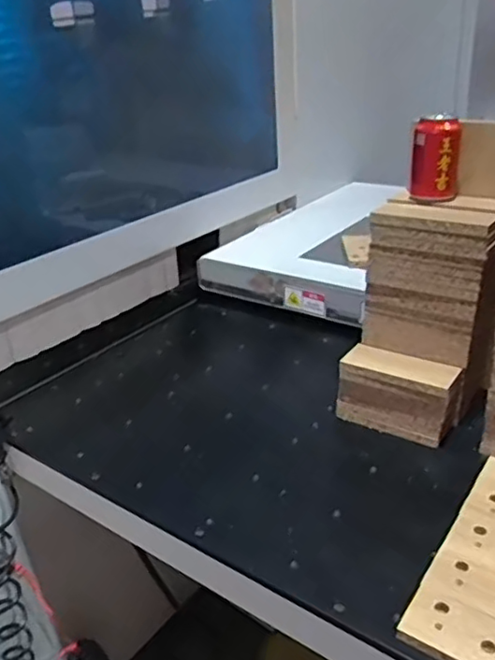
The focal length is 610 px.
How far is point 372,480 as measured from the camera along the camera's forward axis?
840mm

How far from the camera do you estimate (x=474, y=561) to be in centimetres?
68.9

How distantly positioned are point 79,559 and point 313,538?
0.950m

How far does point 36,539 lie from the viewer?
1466 millimetres

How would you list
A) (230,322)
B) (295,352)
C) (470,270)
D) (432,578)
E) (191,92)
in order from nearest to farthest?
(432,578) → (470,270) → (295,352) → (230,322) → (191,92)

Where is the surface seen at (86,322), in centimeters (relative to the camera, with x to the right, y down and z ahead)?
(-31.4, -1.3, 118.4)

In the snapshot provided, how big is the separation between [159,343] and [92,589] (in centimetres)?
71.2

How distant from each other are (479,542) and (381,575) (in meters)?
0.121

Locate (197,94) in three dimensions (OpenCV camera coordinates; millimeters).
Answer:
(-148, -690, 1826)

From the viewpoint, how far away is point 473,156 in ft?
3.017

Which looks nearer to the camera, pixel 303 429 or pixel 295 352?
pixel 303 429

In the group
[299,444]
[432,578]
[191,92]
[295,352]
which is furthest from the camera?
[191,92]

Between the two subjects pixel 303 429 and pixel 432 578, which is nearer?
pixel 432 578

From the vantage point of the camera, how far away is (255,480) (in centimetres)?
84.4

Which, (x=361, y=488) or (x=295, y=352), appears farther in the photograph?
(x=295, y=352)

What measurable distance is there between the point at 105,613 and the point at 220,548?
945 millimetres

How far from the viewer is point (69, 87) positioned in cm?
189.2

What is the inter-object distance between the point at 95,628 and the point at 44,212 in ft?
3.399

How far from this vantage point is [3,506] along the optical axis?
1.057m

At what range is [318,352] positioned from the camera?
1160 millimetres

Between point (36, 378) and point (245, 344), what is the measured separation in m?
0.398

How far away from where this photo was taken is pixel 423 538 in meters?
0.739

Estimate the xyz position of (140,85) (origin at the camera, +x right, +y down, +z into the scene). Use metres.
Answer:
(-0.332, -0.754, 1.914)
